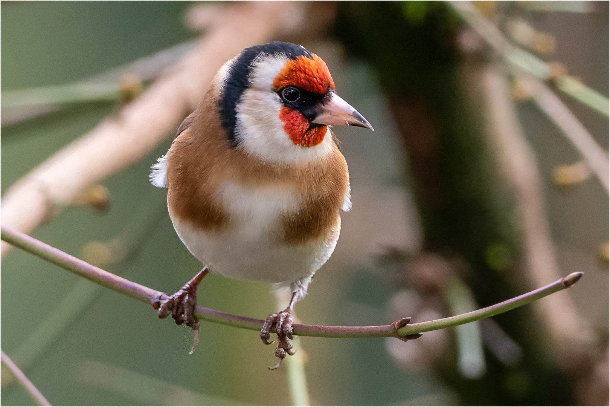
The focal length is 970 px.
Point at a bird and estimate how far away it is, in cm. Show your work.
Pixel: (259, 178)
Opposite edges: (191, 351), (284, 44)
Apparent size = √((284 − 191)² + (351 − 44)²) = 321 px
True size ≈ 9.2 cm
Distance from the camera = focal length × true size / apparent size = 970 × 9.2 / 321 = 27.8 cm
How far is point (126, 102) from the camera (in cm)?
34.8
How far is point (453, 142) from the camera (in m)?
0.401
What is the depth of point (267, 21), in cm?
40.5
